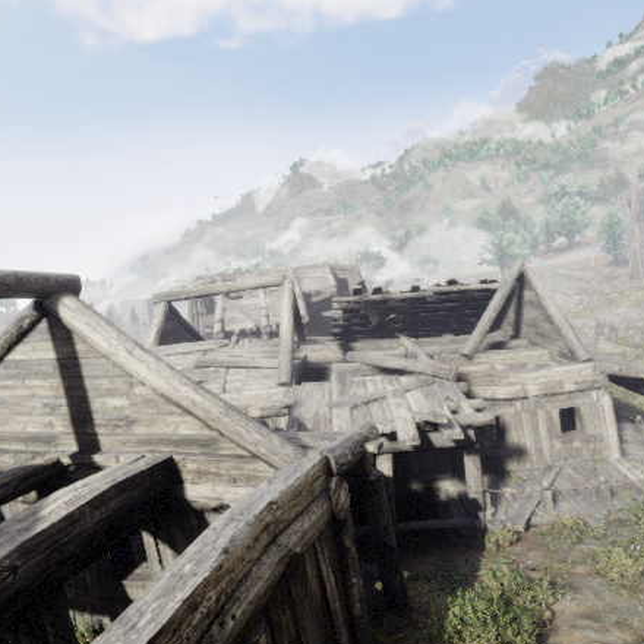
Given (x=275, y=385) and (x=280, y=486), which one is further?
(x=275, y=385)

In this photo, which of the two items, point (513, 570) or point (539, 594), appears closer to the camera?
point (539, 594)

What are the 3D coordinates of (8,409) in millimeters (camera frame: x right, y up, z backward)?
(-5245, -1439, -8496)

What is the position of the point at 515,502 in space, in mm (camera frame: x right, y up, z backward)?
(5138, -4738, -12283)

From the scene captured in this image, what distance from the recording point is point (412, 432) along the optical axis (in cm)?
1103

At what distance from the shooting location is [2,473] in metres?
7.25

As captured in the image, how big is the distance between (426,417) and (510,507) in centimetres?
376

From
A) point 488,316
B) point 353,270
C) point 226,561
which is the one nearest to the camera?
point 226,561

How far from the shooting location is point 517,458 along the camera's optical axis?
14088mm

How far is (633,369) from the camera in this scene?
45.3ft

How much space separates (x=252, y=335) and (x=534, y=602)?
67.1ft

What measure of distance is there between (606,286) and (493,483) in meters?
40.0

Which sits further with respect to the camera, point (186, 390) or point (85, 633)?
point (85, 633)

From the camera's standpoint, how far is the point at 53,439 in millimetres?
8141

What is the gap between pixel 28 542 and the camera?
5.15 metres

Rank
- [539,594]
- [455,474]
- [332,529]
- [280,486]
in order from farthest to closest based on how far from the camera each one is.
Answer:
1. [455,474]
2. [539,594]
3. [332,529]
4. [280,486]

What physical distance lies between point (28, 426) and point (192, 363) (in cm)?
707

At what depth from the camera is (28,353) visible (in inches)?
326

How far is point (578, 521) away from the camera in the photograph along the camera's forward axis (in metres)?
11.3

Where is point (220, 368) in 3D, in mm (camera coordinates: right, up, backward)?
(-3111, -1408, -15092)

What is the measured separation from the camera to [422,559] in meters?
11.1

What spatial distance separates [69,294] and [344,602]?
6.34 metres

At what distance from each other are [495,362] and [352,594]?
1138 centimetres
